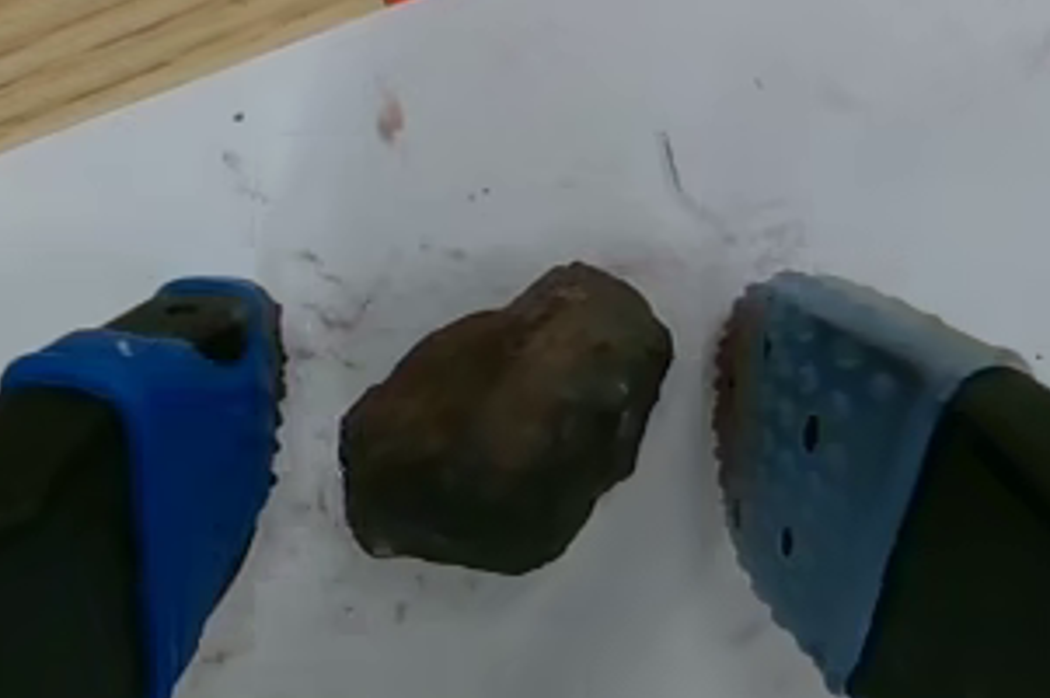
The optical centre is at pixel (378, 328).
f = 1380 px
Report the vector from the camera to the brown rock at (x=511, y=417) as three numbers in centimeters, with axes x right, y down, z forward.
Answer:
(1.0, 0.7, 10.4)
